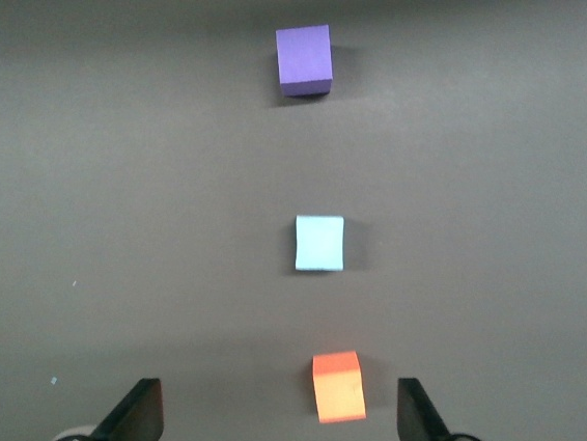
The orange block at pixel [338, 379] has a width of 6.0 cm.
Physically, the orange block at pixel [338, 379] is about 8.5 cm in length.
The width of the purple block at pixel [303, 47] is 6.1 cm.
From where the picture was taken, the purple block at pixel [303, 47] is about 46.1 cm away.
